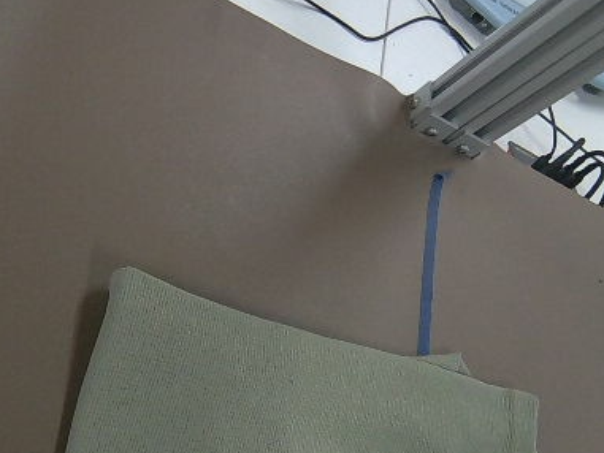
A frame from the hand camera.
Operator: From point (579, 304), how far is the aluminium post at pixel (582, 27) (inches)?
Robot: About 9.4 inches.
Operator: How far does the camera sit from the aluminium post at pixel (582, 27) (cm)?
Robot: Estimated at 47.6 centimetres.
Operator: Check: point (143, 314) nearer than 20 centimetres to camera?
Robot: No.
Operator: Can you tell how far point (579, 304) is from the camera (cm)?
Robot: It's 61.3 centimetres away.
